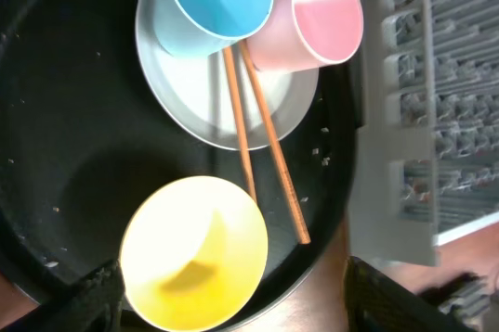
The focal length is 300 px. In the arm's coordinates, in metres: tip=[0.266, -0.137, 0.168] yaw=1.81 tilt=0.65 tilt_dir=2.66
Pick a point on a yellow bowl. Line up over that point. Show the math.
Yellow bowl: pixel (194, 251)
Going straight down, the gripper lands at: (146, 215)
Gap right in the picture ≈ 0.050 m
Gap up in the picture ≈ -0.041 m
Picture right, in the arm's axes = (cos(yaw), sin(yaw)) = (cos(1.81), sin(1.81)) = (-0.237, 0.972)
Picture up, in the arm's axes = (-sin(yaw), cos(yaw)) = (-0.972, -0.237)
Move = gap right × picture right + gap up × picture up = 0.050 × (-0.237, 0.972) + (-0.041) × (-0.972, -0.237) = (0.028, 0.058) m
Target = tip + move = (0.266, -0.137) + (0.028, 0.058) = (0.294, -0.079) m
Length of the move = √(0.028² + 0.058²) = 0.064 m
Lined up before the move (within 0.02 m)? 0.064 ≥ 0.02, so no
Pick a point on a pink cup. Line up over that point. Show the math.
Pink cup: pixel (321, 26)
Going straight down, the gripper lands at: (146, 215)
Gap right in the picture ≈ 0.152 m
Gap up in the picture ≈ 0.170 m
Picture right, in the arm's axes = (cos(yaw), sin(yaw)) = (cos(1.81), sin(1.81)) = (-0.237, 0.972)
Picture up, in the arm's axes = (-sin(yaw), cos(yaw)) = (-0.972, -0.237)
Move = gap right × picture right + gap up × picture up = 0.152 × (-0.237, 0.972) + 0.170 × (-0.972, -0.237) = (-0.201, 0.107) m
Target = tip + move = (0.266, -0.137) + (-0.201, 0.107) = (0.065, -0.030) m
Length of the move = √((-0.201)² + 0.107²) = 0.228 m
Lined up before the move (within 0.02 m)? 0.228 ≥ 0.02, so no
